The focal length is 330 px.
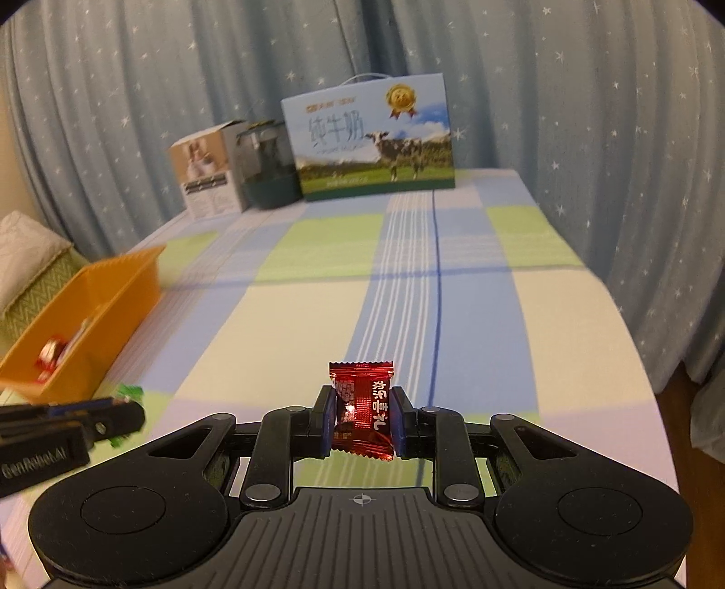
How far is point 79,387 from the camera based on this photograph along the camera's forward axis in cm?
25.2

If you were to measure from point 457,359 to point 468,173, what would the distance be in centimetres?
48.7

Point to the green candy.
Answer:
(129, 392)

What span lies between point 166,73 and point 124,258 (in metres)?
0.637

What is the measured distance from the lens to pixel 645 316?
807mm

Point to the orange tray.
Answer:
[113, 290]

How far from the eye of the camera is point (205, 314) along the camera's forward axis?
35.9 cm

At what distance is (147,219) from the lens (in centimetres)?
96.0

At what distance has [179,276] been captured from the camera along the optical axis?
0.455 metres

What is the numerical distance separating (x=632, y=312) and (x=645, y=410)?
95.6cm

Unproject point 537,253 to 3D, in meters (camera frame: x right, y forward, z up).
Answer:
(0.194, 0.335, 0.066)

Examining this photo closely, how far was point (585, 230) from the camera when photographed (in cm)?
68.4

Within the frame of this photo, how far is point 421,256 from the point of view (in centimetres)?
36.9

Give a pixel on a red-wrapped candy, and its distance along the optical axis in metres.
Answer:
(363, 410), 0.140 metres

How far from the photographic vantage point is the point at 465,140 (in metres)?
0.643

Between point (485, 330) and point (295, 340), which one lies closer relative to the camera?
point (485, 330)

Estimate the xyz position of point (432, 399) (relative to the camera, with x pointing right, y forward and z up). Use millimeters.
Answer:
(48, 223, -59)

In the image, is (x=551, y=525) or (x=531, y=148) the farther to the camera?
(x=531, y=148)

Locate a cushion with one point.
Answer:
[27, 254]

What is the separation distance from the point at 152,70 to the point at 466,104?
2.742 ft
